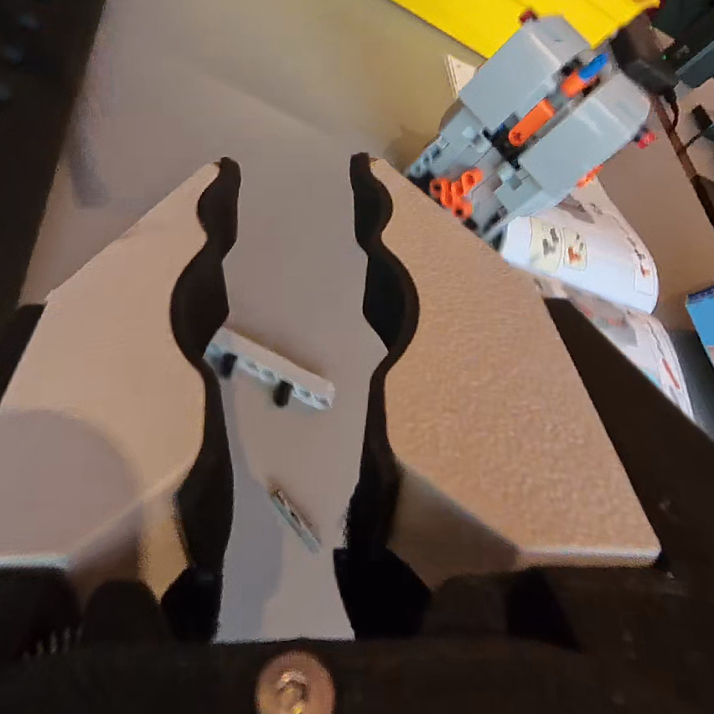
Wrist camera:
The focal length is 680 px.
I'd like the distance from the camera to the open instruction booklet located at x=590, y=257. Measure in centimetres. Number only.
40.9
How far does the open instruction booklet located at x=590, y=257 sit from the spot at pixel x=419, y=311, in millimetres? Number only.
344
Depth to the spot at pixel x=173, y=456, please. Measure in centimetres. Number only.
7.5
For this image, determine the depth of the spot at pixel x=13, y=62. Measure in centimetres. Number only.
22.9
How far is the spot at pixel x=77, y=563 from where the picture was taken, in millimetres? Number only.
66
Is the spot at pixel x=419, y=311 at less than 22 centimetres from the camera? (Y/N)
Y
